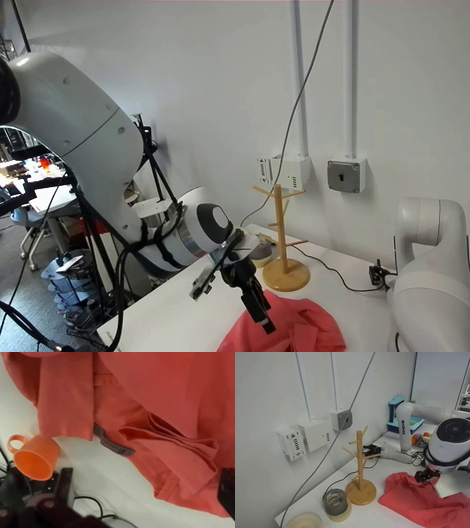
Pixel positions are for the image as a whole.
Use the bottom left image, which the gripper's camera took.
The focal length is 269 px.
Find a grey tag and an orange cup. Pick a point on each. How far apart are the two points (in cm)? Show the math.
Grey tag: pixel (113, 446), depth: about 32.7 cm
Orange cup: pixel (37, 456), depth: about 36.0 cm
Gap in the image plane: about 10.1 cm
Depth gap = 36.0 - 32.7 = 3.3 cm
Straight-line distance = sqrt(gap in the image plane^2 + depth gap^2) = sqrt(10.1^2 + 3.3^2) = 10.6 cm
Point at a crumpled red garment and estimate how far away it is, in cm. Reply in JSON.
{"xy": [150, 383], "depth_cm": 23.8}
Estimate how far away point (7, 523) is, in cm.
10.2
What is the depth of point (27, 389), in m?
0.29
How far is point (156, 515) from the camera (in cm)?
40.2
